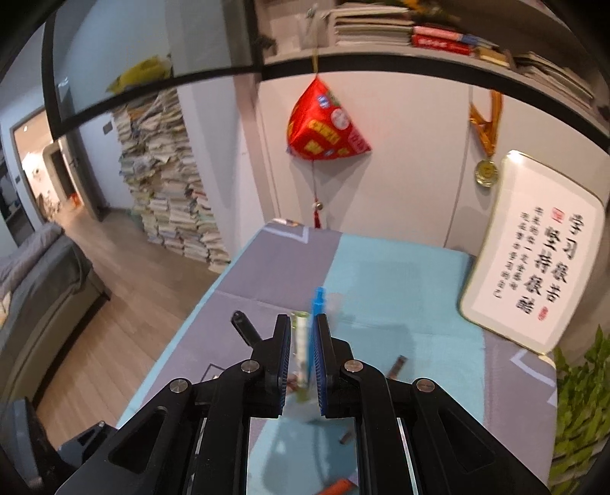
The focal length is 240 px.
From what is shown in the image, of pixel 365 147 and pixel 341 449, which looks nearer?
pixel 341 449

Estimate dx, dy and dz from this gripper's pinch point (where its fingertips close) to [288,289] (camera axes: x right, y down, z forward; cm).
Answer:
(-2.3, 0.8, 22.7)

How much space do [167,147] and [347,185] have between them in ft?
2.54

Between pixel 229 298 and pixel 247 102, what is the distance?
0.50 metres

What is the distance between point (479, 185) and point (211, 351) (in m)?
0.64

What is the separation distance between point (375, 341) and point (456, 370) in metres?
0.12

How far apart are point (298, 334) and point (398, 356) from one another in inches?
5.79

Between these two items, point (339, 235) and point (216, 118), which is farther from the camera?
point (216, 118)

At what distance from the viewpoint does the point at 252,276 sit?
0.39 metres

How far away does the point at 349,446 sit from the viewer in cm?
18.4

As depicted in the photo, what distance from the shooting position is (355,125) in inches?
18.51

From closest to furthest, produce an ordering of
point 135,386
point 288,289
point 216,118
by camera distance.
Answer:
1. point 288,289
2. point 216,118
3. point 135,386

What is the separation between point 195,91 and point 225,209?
0.41 meters

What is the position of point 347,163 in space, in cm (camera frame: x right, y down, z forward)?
(11.2, -24.3, 55.0)

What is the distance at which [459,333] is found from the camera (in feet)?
0.84

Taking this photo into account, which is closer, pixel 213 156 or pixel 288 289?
pixel 288 289

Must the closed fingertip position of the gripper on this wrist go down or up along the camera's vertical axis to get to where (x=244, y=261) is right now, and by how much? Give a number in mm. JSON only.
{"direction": "up", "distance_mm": 34}

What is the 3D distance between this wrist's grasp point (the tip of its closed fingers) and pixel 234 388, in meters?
0.07

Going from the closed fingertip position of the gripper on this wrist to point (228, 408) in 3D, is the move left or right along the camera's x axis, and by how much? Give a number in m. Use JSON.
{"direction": "left", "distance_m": 0.022}

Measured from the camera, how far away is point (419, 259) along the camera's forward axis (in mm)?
368

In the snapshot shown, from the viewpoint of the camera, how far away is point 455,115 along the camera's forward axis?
0.35m

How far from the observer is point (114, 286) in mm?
1184

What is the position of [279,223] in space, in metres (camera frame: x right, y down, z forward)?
(-0.051, -0.081, 0.508)

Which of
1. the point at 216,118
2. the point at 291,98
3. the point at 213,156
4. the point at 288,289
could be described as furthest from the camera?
the point at 213,156

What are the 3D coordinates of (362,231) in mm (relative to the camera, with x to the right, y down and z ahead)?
(174, -85, 671)

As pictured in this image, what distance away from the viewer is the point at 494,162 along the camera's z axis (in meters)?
0.36

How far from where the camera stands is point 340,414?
65 mm
